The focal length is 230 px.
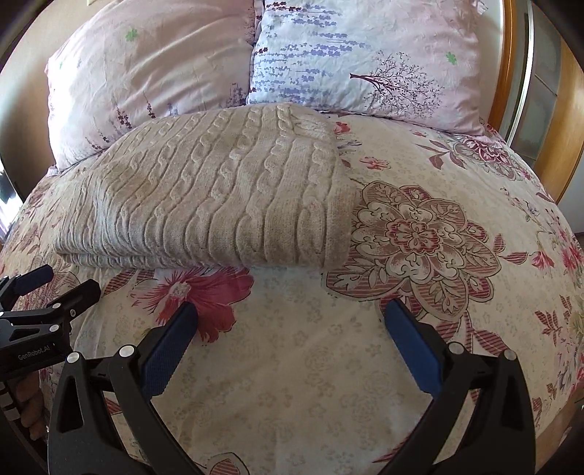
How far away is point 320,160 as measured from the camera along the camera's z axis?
0.384 feet

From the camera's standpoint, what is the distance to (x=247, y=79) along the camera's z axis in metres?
0.29

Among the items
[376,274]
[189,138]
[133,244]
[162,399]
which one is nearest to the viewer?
[162,399]

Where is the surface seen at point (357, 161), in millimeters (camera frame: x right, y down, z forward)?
(66, -76, 210)

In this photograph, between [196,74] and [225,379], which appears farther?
[196,74]

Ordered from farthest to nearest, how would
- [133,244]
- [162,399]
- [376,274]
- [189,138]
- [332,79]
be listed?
[332,79], [189,138], [376,274], [133,244], [162,399]

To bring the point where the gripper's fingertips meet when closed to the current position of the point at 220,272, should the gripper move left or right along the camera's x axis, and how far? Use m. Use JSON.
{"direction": "left", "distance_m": 0.045}

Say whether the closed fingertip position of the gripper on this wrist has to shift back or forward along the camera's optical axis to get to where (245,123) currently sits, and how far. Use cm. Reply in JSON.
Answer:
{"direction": "forward", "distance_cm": 4.5}

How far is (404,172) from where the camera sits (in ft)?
0.64

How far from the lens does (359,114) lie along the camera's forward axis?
302mm

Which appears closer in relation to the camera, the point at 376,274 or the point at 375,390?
the point at 375,390

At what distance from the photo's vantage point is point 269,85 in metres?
0.27

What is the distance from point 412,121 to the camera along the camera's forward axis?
27.8cm

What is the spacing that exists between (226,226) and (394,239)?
0.11 m

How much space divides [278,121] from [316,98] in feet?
0.46

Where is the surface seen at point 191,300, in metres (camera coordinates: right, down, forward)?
(-0.059, 0.037, 0.119)

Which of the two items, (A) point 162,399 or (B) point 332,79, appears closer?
(A) point 162,399

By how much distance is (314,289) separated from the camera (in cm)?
12.0

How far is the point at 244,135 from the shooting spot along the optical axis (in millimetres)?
160

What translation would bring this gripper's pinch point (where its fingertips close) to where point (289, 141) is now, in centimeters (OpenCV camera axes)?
(-0.2, -10.4, 1.9)

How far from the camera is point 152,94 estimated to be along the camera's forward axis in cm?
25.2

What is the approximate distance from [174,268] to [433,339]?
0.491 feet

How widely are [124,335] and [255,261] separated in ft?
0.32

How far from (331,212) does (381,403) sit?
8.8 cm

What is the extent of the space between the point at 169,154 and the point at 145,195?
4.3cm

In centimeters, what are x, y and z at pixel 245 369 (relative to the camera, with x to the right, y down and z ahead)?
(-2.2, 6.2, 9.2)

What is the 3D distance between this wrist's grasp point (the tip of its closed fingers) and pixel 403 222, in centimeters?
9.6
